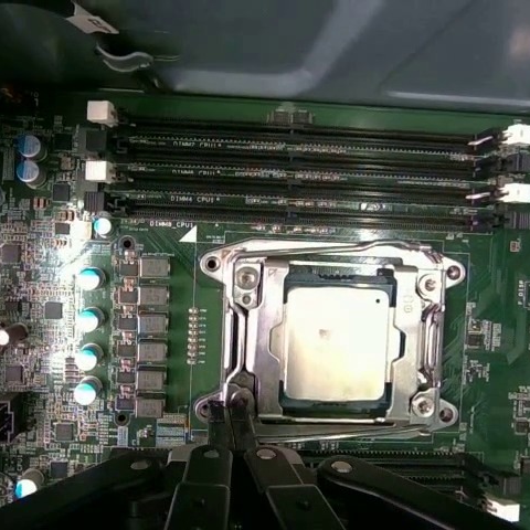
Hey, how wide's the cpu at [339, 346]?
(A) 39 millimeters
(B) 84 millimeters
A
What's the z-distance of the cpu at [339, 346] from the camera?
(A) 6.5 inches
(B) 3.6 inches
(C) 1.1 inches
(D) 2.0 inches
A
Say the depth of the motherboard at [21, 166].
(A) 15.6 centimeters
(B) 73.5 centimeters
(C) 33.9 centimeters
A
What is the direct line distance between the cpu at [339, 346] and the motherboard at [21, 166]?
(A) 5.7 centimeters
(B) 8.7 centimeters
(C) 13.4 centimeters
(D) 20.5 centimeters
C
